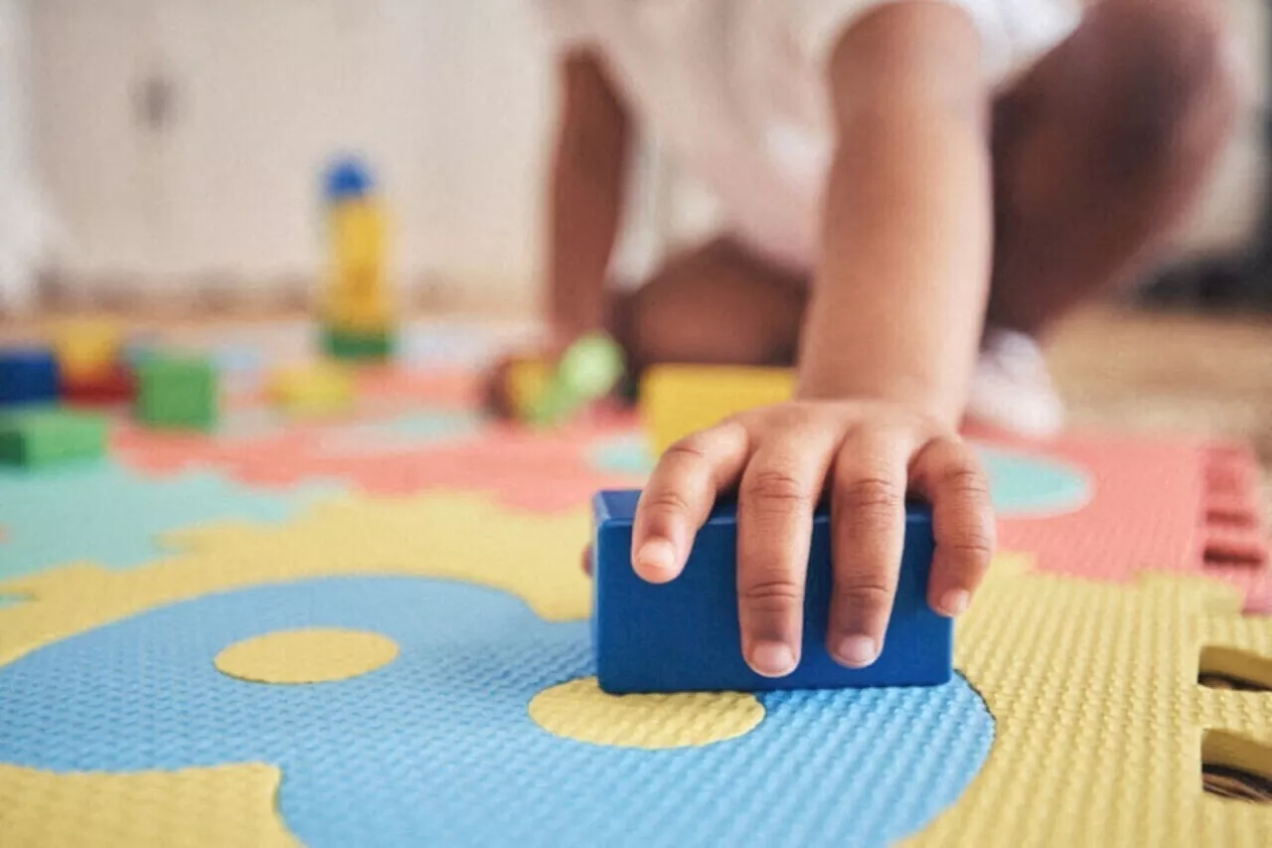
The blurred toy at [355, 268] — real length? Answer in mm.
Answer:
110
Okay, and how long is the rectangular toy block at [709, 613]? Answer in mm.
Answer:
85
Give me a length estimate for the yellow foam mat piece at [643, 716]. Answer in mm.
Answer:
55
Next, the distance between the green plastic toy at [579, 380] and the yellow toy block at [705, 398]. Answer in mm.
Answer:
129
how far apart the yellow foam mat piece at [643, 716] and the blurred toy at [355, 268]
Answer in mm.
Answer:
590
